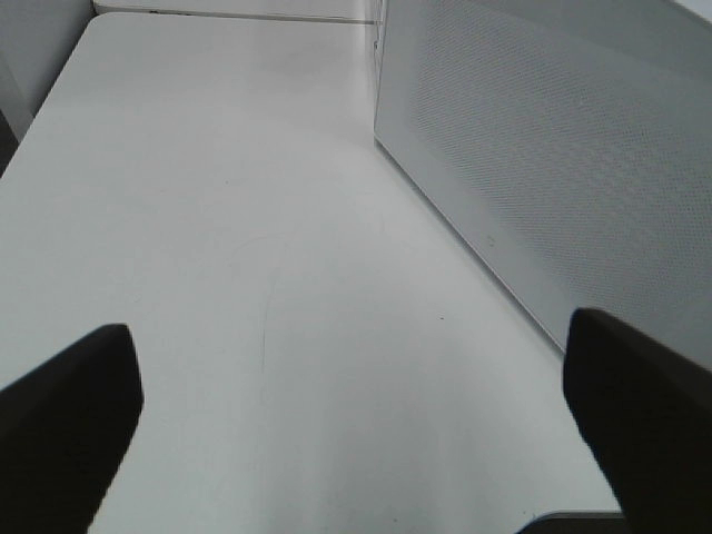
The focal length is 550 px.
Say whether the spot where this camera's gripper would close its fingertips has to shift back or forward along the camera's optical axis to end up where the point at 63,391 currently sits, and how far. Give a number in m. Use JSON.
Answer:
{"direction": "back", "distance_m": 0.028}

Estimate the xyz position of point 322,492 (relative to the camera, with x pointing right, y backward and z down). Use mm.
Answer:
(-19, -334, 151)

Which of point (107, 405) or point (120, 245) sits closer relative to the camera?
point (107, 405)

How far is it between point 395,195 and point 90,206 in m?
0.267

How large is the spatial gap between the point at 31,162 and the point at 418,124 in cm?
35.5

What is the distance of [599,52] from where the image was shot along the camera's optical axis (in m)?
0.285

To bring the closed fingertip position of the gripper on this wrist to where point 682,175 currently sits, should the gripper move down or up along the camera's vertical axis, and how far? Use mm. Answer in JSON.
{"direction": "up", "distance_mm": 64}

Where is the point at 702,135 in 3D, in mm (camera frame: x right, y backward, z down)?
(158, -251, -49)

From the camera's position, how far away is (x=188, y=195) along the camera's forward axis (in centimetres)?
49.1

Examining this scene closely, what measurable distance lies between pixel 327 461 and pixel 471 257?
203mm

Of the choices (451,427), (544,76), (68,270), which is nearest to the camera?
(544,76)

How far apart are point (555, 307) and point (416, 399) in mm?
118

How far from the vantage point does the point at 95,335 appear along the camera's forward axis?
0.362 feet

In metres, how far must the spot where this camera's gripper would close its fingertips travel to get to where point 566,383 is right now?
0.048

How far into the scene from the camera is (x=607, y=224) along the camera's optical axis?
12.52 inches

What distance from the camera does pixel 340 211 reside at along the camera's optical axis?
486 mm

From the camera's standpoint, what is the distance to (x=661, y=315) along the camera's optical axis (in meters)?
0.306

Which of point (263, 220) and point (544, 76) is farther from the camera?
point (263, 220)

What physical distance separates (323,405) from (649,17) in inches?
11.33

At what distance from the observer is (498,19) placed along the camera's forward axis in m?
0.341

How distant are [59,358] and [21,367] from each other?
333 millimetres

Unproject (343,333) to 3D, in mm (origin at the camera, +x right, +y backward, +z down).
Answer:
(-8, -406, 67)

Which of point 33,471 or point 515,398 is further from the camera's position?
point 515,398

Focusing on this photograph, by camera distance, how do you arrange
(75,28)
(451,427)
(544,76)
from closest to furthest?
1. (544,76)
2. (451,427)
3. (75,28)

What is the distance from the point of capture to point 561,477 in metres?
0.347

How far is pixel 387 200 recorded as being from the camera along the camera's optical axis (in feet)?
1.631

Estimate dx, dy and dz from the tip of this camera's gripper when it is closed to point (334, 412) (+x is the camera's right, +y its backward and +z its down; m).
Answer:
(-0.013, -0.246, 0.081)
